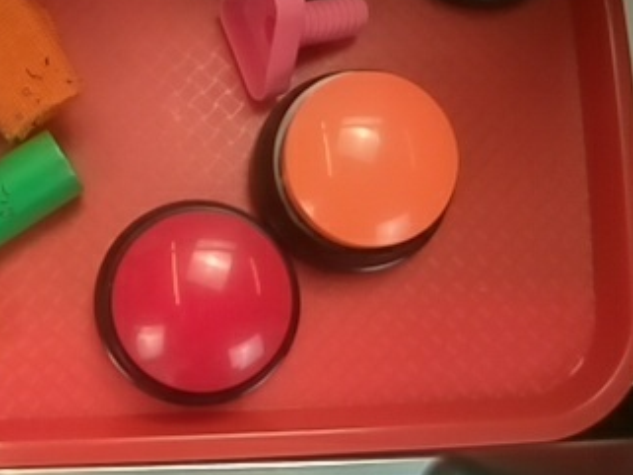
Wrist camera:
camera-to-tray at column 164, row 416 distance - 28 centimeters
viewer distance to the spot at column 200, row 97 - 31 centimeters
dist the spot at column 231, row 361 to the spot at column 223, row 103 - 13 centimeters
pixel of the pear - not in view
